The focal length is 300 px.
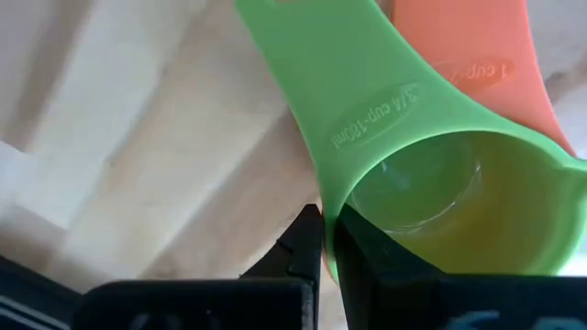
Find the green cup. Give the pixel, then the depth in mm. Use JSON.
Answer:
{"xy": [440, 174], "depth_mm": 130}

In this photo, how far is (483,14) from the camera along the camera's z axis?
11.2cm

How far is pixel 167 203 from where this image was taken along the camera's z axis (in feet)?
0.562

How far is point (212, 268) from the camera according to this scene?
19.5 cm

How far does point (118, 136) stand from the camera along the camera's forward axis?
152 mm

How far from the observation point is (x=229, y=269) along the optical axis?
19.4 centimetres

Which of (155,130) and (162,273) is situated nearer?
(155,130)

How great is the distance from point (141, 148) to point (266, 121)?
68 millimetres

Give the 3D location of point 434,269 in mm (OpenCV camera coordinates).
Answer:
(29, 22, 62)

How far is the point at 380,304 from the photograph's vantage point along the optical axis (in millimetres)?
58

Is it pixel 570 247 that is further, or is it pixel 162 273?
pixel 162 273

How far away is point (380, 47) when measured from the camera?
0.298ft

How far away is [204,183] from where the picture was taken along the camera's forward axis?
0.163 metres

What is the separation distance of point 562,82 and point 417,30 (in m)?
0.072

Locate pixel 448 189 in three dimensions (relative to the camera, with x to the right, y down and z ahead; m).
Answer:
(0.066, 0.010, 0.131)

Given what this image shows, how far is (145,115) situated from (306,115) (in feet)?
0.304

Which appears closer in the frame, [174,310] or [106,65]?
[174,310]

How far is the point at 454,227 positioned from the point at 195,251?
14.8cm
